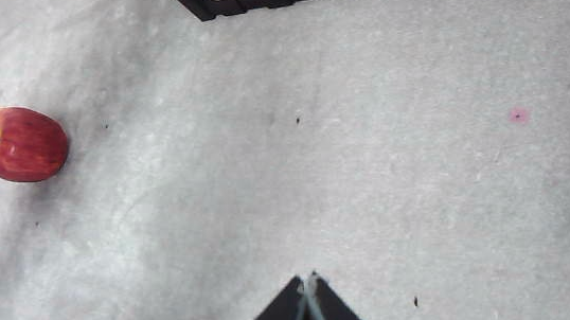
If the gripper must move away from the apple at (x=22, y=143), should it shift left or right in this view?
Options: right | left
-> right
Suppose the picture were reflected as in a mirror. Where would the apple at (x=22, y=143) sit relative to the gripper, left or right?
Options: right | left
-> right
